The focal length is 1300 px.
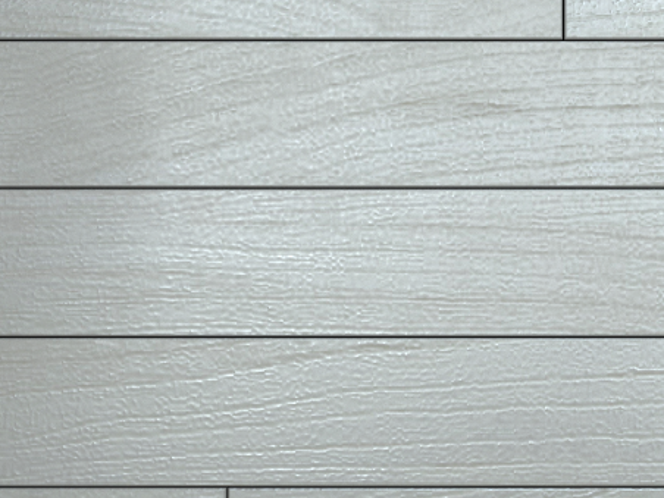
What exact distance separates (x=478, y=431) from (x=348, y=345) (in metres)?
0.14

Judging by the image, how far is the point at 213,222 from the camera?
1.17 m

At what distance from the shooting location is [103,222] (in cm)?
118

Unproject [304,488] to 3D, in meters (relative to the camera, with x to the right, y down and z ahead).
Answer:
(-0.02, 0.21, 1.17)

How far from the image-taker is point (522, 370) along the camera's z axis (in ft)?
3.73

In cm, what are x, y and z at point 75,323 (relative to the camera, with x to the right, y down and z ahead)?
(-22, 6, 119)

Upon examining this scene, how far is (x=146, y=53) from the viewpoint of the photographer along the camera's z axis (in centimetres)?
117

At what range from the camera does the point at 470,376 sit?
1143 millimetres

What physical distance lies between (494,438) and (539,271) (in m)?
0.15

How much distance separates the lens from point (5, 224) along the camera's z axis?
3.91 ft

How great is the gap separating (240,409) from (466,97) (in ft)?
1.11

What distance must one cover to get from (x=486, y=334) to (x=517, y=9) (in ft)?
0.94

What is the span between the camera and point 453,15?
3.74 feet

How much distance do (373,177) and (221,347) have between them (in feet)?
0.66

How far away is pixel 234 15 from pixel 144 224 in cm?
20

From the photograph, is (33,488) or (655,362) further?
(33,488)

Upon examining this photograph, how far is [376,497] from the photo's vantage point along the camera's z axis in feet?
3.79

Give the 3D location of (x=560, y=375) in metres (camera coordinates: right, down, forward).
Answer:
(0.20, 0.11, 1.13)

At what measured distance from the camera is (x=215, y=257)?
3.84ft
